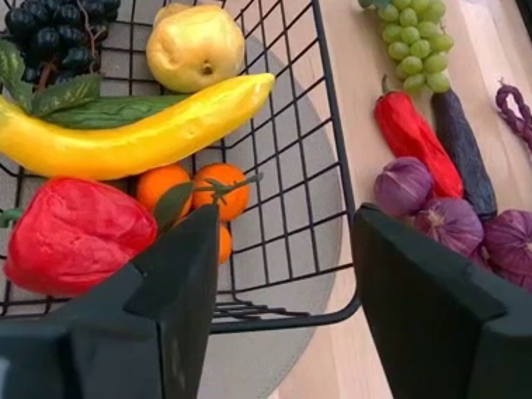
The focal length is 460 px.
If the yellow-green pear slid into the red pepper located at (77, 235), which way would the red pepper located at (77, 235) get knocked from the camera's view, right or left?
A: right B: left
B
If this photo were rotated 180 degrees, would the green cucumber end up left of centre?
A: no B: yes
A
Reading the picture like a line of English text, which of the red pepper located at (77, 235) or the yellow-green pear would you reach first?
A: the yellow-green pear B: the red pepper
B
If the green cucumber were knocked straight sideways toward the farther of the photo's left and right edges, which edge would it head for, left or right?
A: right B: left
A
